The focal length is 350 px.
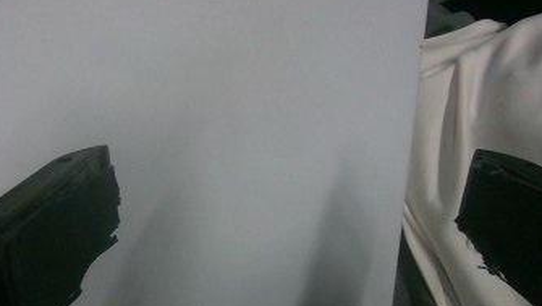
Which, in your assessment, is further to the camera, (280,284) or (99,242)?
(280,284)

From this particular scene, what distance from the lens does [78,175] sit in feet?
0.231

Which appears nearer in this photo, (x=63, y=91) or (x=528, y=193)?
(x=528, y=193)

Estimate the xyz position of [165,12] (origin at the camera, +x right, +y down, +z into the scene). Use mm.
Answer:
(-49, -66, 160)

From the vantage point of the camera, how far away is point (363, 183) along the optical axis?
145mm

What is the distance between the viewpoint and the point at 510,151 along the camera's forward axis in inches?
7.49

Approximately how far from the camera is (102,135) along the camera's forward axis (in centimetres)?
12.5

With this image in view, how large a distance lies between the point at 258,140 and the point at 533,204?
3.60 inches

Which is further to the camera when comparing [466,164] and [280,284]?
[466,164]

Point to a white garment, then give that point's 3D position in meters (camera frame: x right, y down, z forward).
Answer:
(510, 99), at (0.135, -0.030, 0.203)

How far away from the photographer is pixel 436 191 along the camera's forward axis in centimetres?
19.2

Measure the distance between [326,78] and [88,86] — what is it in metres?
0.103

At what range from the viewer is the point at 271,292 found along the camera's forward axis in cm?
11.6

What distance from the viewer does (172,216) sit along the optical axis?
0.118 metres

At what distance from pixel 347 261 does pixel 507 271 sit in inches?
2.26

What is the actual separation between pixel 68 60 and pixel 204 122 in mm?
60

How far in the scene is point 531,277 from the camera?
0.073 m

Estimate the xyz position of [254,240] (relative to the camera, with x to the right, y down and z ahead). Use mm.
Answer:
(-6, 30, 122)
